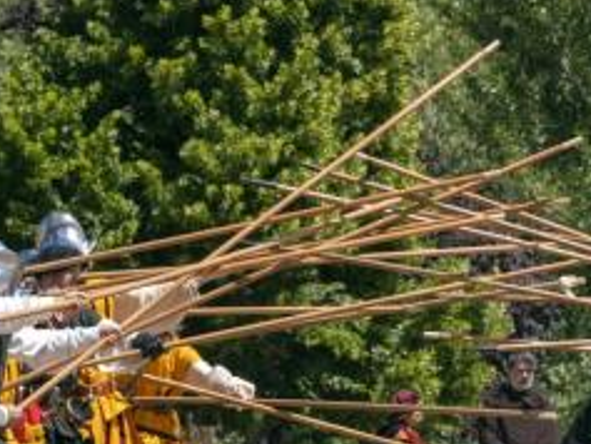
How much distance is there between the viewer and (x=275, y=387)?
1315 inches

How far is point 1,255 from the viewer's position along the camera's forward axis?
15.2 m

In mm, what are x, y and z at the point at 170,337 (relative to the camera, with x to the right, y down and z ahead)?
(-550, 512, 15625)

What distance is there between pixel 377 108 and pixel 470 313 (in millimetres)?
2346

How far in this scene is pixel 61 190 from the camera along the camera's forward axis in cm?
3285

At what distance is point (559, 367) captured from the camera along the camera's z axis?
3702 centimetres

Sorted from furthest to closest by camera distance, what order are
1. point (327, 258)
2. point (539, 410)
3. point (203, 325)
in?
point (203, 325), point (539, 410), point (327, 258)

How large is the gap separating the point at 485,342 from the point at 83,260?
198cm

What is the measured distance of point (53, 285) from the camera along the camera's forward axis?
1574 cm

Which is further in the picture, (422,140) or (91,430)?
(422,140)

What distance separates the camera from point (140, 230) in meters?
33.4

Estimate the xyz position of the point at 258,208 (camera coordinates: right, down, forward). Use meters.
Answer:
(-0.35, -0.13, 33.53)

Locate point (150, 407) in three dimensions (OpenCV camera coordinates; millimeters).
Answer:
(-665, 855, 16286)

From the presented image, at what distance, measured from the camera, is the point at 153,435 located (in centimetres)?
1635

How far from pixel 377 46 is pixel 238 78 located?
2.05 meters

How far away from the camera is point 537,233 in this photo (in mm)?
15941

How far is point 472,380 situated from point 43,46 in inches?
207

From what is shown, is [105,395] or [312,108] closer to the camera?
[105,395]

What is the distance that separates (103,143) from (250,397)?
669 inches

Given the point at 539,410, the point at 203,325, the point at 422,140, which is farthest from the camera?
the point at 422,140

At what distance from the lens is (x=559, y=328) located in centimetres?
3226

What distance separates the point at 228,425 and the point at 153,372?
17.3 meters

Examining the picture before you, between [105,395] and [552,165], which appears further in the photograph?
[552,165]
